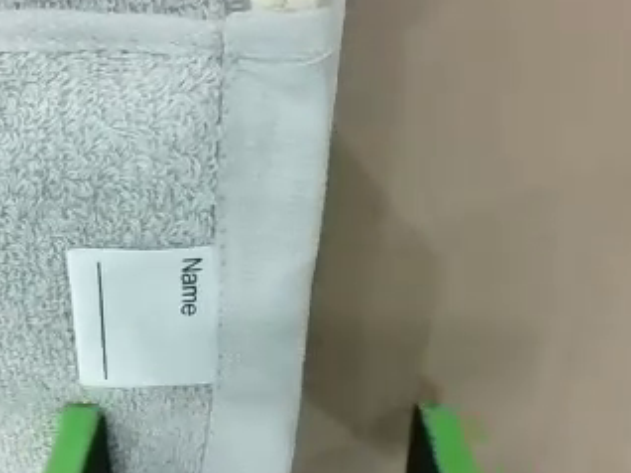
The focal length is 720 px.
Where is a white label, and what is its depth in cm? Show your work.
Pixel: (141, 316)
Opposite edges: (75, 319), (218, 317)
Size in pixels = √((218 - 75)² + (319 - 317)²) = 143 px
True size ≈ 2.7 cm
Distance from the camera = focal length · true size / size in pixels = 720 · 2.7 / 143 = 13.6 cm
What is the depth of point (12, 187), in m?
0.124
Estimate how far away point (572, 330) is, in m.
0.141
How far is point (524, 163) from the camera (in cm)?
12.5
